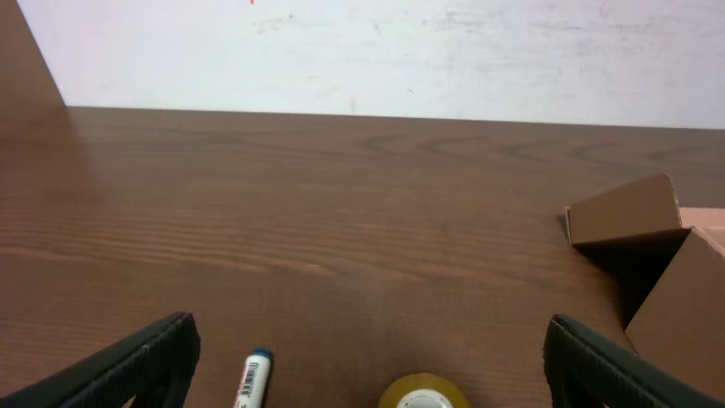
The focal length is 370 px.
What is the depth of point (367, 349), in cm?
25.6
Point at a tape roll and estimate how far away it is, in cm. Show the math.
Position in the image: (424, 390)
Endpoints: (386, 390), (459, 390)
Size in the image = 459 - 386 = 73 px
True size: about 4.2 cm
Distance = focal length * true size / size in the image = 370 * 4.2 / 73 = 21.3 cm
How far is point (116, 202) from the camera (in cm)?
39.9
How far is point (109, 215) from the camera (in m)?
0.380
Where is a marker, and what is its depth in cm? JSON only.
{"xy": [253, 383], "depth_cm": 22.0}
